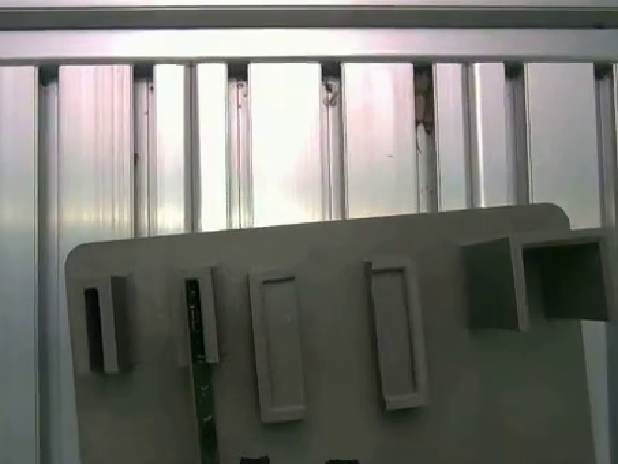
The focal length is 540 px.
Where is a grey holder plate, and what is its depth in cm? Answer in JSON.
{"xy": [347, 354], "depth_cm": 21.4}
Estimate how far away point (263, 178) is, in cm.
22.7
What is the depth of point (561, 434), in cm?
21.7
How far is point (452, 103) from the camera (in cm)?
23.1
